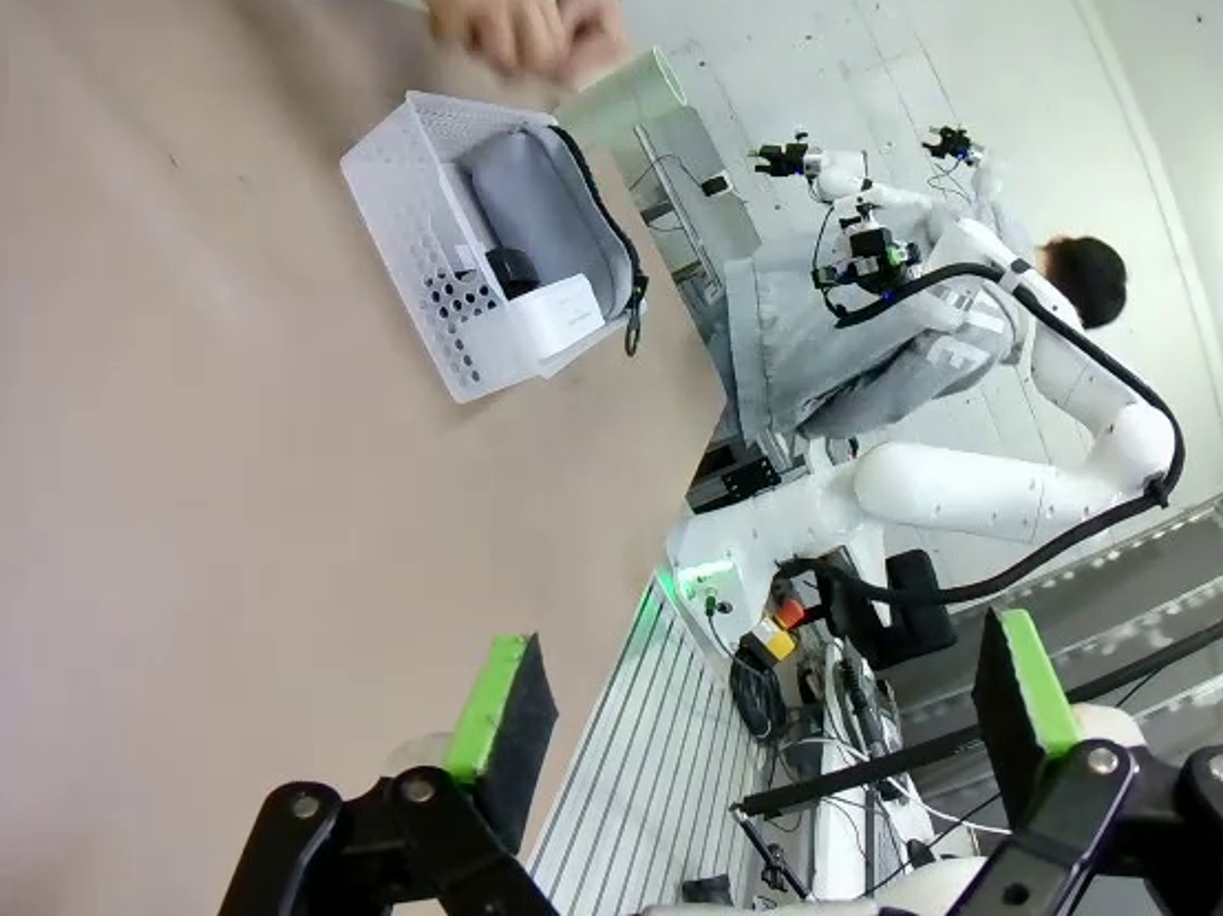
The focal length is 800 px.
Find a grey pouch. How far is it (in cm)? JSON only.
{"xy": [528, 175], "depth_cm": 67.1}
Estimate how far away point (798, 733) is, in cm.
121.8
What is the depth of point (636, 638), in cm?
94.3
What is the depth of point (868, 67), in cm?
281.7
